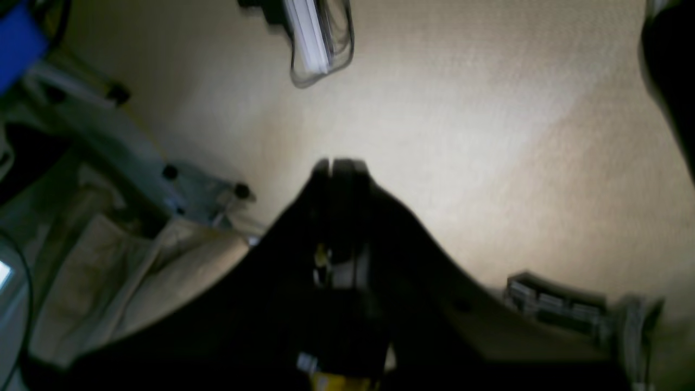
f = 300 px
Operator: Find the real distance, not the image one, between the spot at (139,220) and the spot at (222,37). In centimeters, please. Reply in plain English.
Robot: Roughly 116.5 cm.
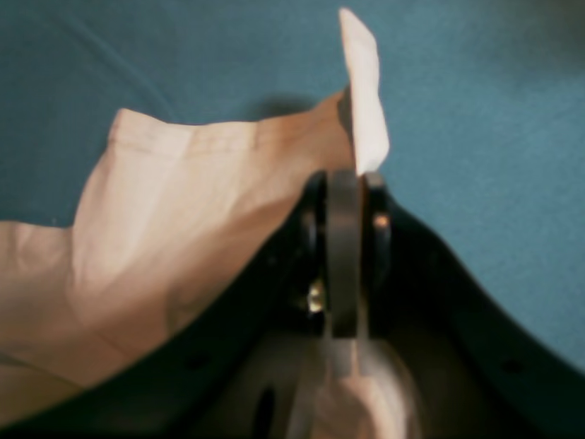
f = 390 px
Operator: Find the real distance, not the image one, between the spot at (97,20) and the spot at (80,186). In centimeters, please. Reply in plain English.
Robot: Roughly 8.4 cm.
